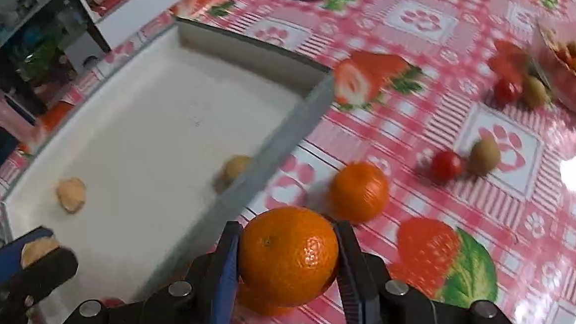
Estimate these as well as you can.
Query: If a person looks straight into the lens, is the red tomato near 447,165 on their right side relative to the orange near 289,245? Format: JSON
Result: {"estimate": "no"}
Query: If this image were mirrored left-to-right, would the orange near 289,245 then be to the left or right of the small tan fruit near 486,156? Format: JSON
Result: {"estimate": "right"}
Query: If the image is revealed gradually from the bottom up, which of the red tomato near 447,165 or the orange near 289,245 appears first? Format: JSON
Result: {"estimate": "the orange"}
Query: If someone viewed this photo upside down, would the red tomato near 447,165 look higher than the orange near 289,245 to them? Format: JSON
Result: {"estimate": "no"}
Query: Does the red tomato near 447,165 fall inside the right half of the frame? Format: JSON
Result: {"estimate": "yes"}
